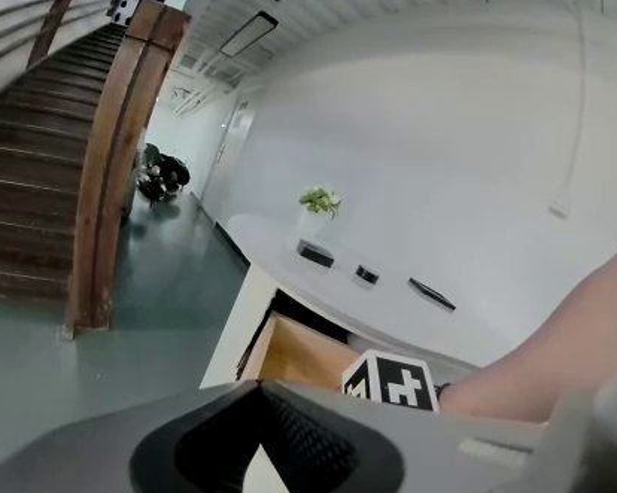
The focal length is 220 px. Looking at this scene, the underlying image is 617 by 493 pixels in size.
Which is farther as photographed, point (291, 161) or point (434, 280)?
point (291, 161)

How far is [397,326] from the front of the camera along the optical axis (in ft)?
0.97

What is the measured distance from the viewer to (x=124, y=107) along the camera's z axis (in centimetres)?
50.0

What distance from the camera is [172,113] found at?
425.6 cm

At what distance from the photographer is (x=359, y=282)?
427 mm

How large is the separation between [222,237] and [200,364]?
2.04 m

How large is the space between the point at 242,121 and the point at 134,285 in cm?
283.2

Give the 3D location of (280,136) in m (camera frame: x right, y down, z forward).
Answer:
(-0.249, -1.129, 2.197)

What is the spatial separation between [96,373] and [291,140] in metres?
2.22

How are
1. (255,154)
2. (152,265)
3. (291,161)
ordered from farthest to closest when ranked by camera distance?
(255,154) > (291,161) > (152,265)

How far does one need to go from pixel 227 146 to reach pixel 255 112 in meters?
0.78

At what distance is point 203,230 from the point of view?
264.2cm

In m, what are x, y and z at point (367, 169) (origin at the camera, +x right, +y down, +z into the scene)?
(0.378, -0.489, 1.423)

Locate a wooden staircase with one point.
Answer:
(11, 177)

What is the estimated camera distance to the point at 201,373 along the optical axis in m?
0.84

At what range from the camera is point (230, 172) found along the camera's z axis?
295.8cm

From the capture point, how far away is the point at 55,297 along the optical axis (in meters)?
0.63

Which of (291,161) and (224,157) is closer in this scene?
(291,161)
